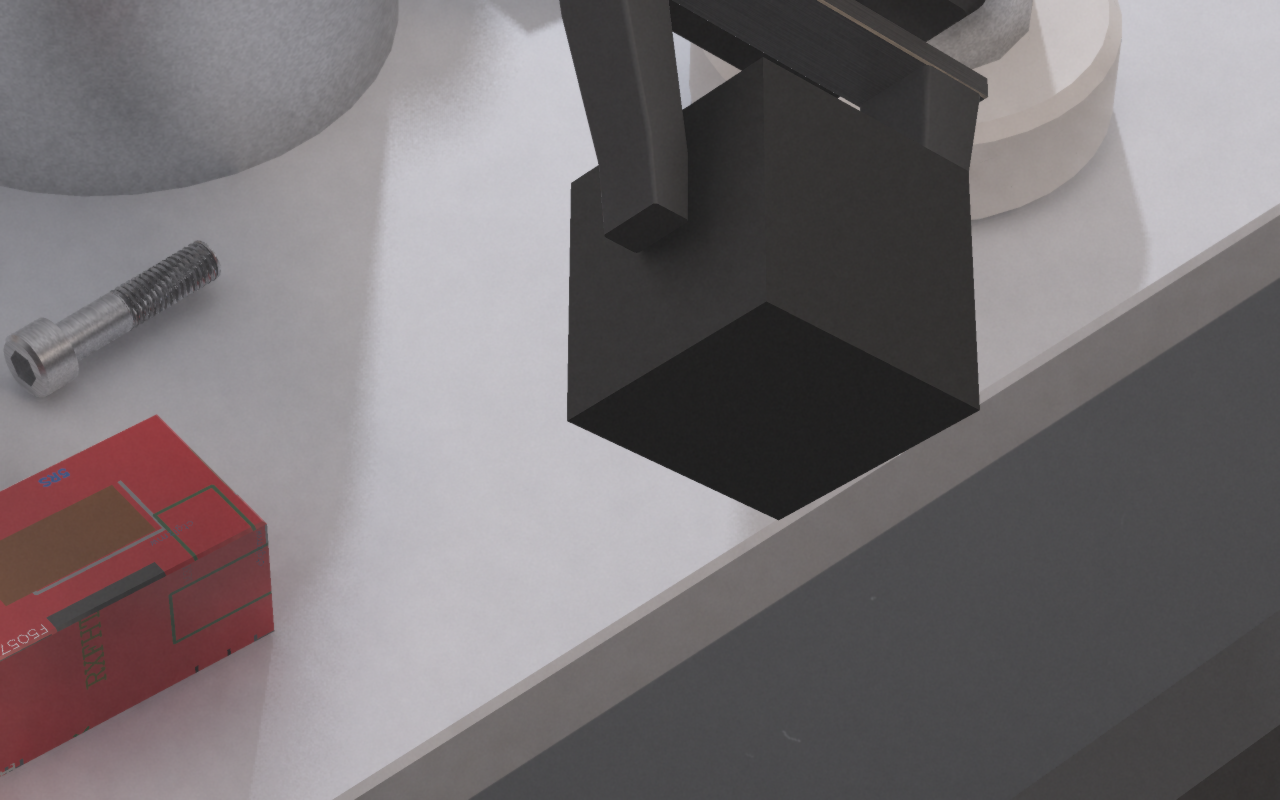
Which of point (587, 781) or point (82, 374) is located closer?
point (82, 374)

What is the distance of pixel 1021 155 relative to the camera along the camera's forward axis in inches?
43.22

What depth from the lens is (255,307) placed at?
1082 mm

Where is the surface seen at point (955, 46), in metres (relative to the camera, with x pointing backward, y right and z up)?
(-1.096, 0.086, 0.096)

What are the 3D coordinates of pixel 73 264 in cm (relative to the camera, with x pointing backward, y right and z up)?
(-109.3, -15.4, 3.7)

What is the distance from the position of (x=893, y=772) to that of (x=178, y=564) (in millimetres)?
858

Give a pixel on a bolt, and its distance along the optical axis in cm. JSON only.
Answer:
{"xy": [104, 320], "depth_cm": 105.7}

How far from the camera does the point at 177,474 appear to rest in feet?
3.211

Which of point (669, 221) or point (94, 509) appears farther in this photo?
point (94, 509)

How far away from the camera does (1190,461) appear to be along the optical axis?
1.923 m

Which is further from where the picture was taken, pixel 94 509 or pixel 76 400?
pixel 76 400

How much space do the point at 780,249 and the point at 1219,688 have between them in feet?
0.385

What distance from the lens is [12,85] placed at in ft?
3.571

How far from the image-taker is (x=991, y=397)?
1064 mm

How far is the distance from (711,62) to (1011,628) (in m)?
0.770

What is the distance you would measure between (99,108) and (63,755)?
20.9cm

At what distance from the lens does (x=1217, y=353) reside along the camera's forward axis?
1980 millimetres

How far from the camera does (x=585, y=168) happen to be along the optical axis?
1.126 metres
